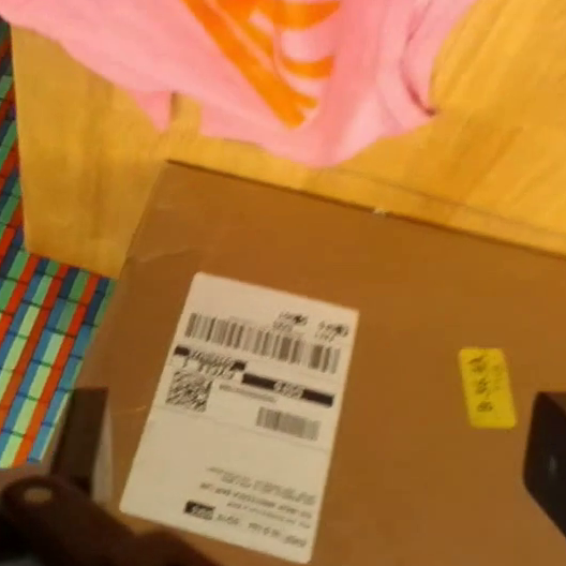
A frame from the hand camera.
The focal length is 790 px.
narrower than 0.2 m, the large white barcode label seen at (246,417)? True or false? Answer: true
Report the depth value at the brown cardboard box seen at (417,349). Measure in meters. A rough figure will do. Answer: It's roughly 0.45 m from the lens.
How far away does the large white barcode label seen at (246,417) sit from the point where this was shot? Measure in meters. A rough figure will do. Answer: Roughly 0.43 m from the viewpoint.
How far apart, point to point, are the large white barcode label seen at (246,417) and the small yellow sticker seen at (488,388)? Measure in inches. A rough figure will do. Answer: I'd say 6 in.
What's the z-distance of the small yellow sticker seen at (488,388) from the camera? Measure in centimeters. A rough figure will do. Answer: About 44 cm.
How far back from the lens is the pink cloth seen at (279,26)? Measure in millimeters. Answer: The camera is 341 mm from the pink cloth seen at (279,26).
